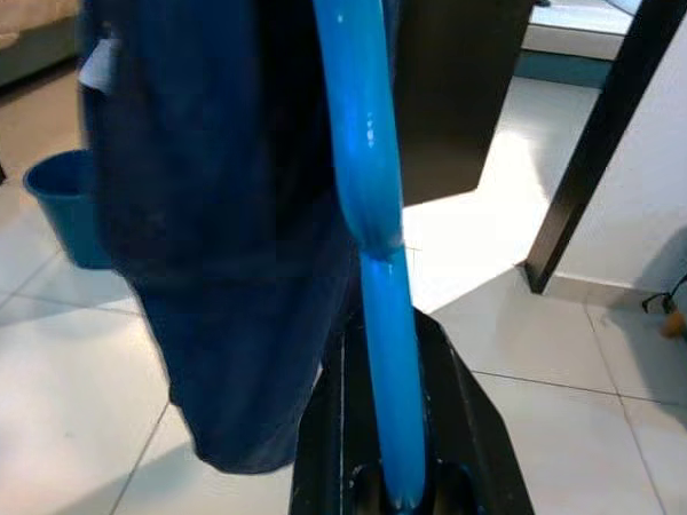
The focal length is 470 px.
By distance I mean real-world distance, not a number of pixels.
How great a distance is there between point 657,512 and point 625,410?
0.211m

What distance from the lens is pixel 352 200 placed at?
6.2cm

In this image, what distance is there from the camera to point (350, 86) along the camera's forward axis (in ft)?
0.200

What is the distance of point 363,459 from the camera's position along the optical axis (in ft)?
0.222

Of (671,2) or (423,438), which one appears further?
(671,2)

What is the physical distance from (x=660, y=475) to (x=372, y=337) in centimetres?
117.5

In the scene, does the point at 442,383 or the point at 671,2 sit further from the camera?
the point at 671,2

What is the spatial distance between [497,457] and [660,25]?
117.2cm

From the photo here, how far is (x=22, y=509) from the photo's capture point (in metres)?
0.875

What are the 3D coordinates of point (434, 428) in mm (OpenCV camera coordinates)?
(14, 26, 71)

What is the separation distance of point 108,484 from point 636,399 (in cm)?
115.3

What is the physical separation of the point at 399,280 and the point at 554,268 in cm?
132.5

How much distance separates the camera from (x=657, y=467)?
0.955m

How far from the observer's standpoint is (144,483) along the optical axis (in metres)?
0.920

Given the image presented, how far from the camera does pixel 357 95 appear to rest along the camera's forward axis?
61mm

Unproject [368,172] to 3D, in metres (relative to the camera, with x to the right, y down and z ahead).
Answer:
(0.003, -0.011, 0.061)

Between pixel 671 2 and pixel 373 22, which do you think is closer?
pixel 373 22

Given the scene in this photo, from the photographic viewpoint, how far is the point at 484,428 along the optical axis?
0.239 feet

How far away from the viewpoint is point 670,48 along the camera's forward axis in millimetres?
916

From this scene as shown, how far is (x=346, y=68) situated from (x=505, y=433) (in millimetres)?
61

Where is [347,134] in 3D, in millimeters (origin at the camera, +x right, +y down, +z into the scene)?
(1, -17, 61)
